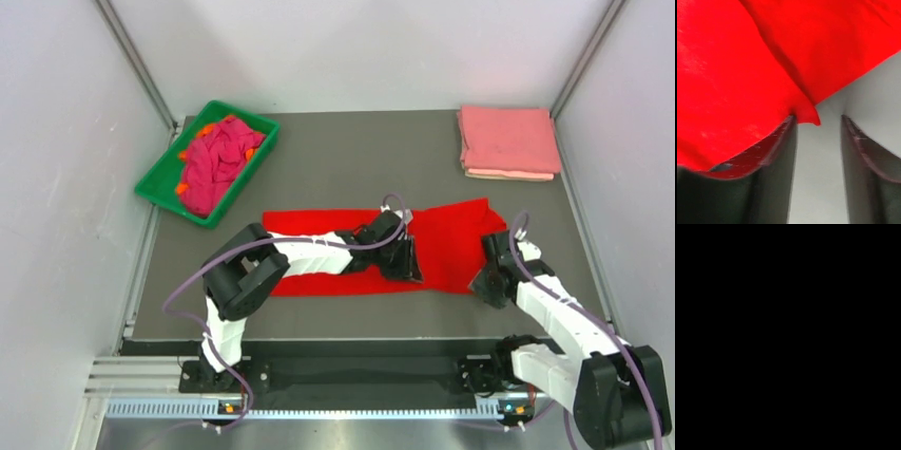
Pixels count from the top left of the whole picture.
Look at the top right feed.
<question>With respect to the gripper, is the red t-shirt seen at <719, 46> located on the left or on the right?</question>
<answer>Pretty sure it's left.</answer>
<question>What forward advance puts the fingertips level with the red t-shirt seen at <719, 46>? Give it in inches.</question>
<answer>The red t-shirt seen at <719, 46>: 0.7 in.</answer>
